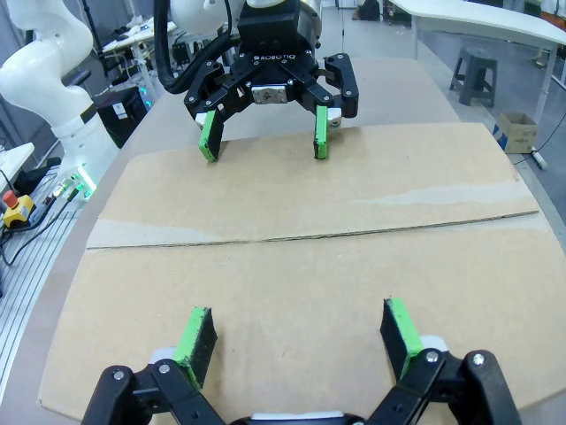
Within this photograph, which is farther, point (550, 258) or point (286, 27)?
point (286, 27)

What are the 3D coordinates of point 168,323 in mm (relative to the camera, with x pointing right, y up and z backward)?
(-61, -56, -166)

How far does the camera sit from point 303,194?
22.3cm

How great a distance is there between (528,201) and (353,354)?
0.589 feet

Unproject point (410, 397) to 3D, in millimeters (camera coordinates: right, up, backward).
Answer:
(38, -51, -79)

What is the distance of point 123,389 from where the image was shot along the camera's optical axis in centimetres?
8.6

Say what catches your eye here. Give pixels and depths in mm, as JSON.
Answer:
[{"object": "lid", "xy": [301, 213], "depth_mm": 211}]

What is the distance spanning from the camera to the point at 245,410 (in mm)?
130

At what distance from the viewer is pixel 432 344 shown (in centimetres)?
10.1

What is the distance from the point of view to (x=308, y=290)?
0.17m

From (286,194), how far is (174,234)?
91mm

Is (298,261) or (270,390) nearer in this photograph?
(270,390)

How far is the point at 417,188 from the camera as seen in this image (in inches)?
8.42

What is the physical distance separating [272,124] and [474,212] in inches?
15.50

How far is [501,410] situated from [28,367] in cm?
44.3

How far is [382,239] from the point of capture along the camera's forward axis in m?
0.19

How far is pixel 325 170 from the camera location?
0.25 m

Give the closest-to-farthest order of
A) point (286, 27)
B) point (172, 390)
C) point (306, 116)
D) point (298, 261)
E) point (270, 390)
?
point (172, 390)
point (270, 390)
point (298, 261)
point (286, 27)
point (306, 116)
